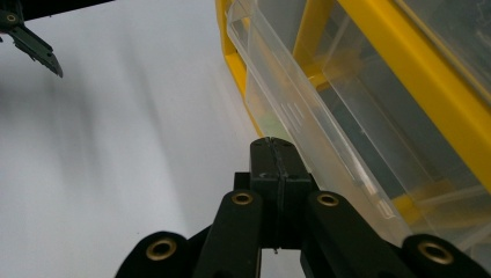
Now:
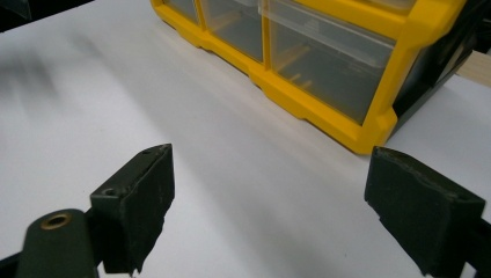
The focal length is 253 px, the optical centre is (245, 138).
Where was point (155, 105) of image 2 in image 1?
[191, 218]
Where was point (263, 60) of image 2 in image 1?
hidden
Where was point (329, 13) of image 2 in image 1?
out of view
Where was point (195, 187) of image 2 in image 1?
out of view
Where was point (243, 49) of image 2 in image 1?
hidden
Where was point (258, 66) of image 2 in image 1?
hidden
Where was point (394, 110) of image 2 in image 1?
out of view
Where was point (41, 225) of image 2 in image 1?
on the gripper
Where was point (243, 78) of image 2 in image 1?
hidden
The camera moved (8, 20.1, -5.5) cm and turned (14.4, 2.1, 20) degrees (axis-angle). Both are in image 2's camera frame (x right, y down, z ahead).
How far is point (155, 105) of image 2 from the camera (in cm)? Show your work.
Match in image 1: (191, 218)
Lens distortion: small
Without the rotation = (191, 218) rotated by (-14.4, -2.1, -20) degrees = (221, 314)
Disparity in y = 314 - 105 = 209 px
Pixels from centre = 314 - 138 = 176 px
Depth = (focal length * move down - pixels from centre * move ahead) / disparity = (253 * 20.1 - 176 * (-5.5)) / 209 = (5085.3 - (-968)) / 209 = 6053.3 / 209 = 29.0 cm
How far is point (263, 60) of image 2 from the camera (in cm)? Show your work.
Match in image 1: hidden, so can't triangulate
Depth by eye ≈ 26.4 cm
